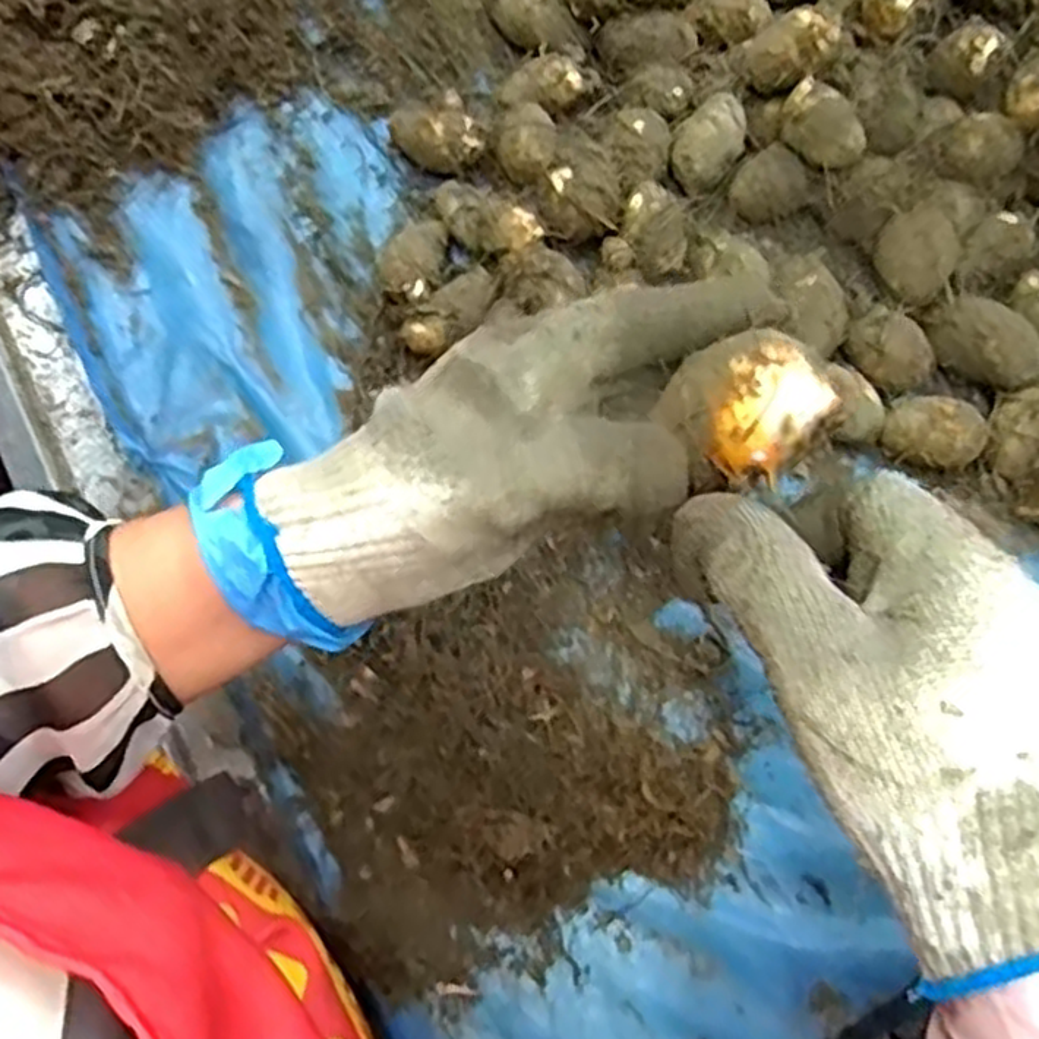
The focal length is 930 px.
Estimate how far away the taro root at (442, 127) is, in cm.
52.0
